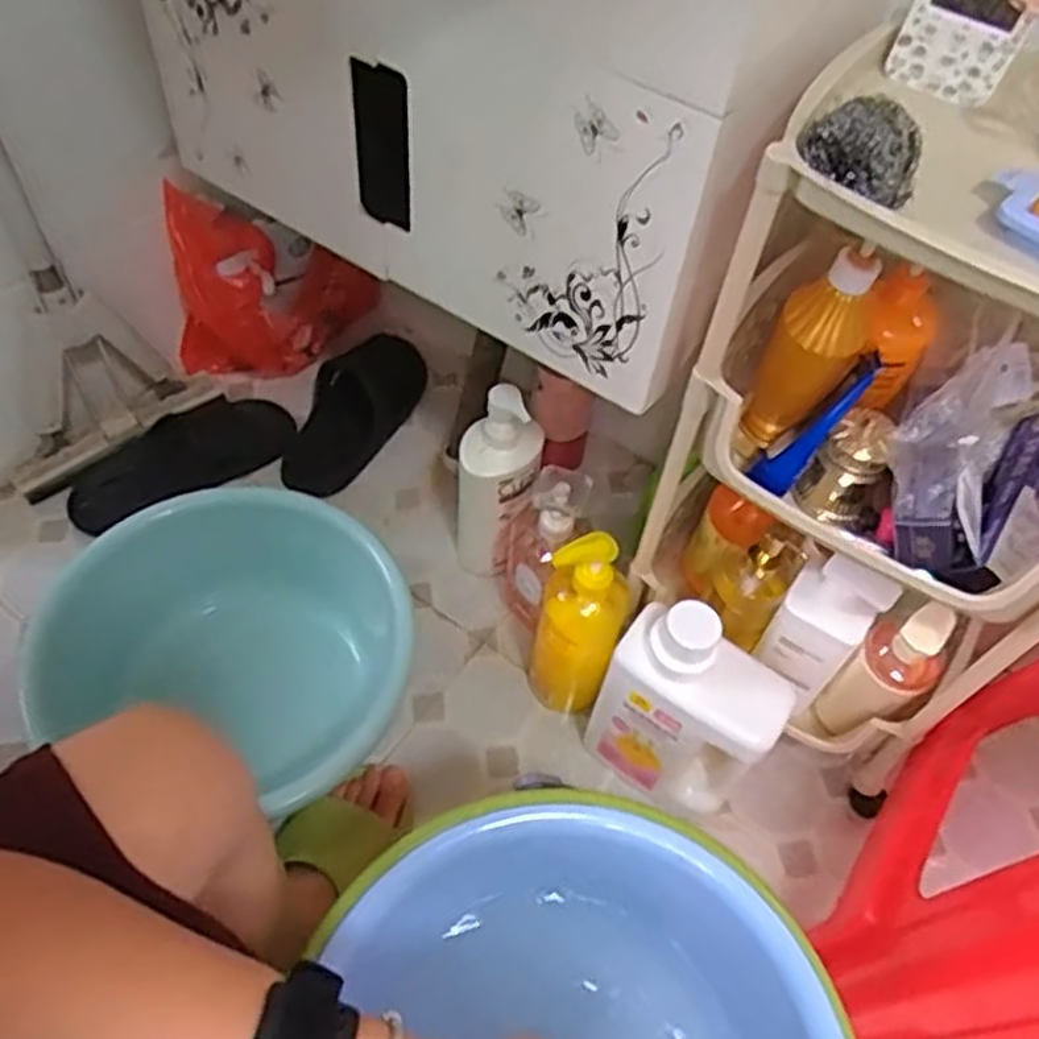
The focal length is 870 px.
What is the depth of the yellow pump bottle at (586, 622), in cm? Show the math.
Opposite edges: (603, 532), (564, 714)
Actual size ≈ 18.0 cm
Size in the image = √((603 - 564)² + (714 - 532)²) = 186 px
Depth = focal length × actual size / size in the image = 870 × 18.0 / 186 = 84.2 cm
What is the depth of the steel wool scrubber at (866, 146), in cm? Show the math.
Opposite edges: (798, 134), (913, 192)
Actual size ≈ 7.2 cm
Size in the image = √((913 - 798)² + (192 - 134)²) = 129 px
Depth = focal length × actual size / size in the image = 870 × 7.2 / 129 = 48.6 cm
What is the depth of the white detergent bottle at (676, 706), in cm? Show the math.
Opposite edges: (714, 610), (595, 758)
Actual size ≈ 17.0 cm
Size in the image = √((714 - 595)² + (758 - 610)²) = 190 px
Depth = focal length × actual size / size in the image = 870 × 17.0 / 190 = 77.8 cm
